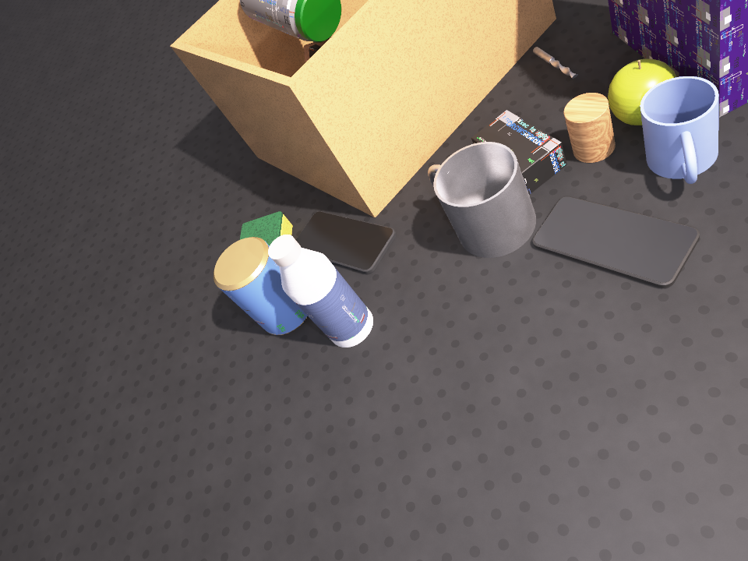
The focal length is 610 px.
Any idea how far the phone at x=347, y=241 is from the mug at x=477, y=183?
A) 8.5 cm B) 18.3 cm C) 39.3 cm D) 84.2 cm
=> B
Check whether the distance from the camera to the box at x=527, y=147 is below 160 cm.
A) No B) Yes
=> B
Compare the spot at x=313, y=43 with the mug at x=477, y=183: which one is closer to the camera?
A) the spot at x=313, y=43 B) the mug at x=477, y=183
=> B
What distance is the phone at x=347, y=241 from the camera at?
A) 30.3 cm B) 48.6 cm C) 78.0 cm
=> C
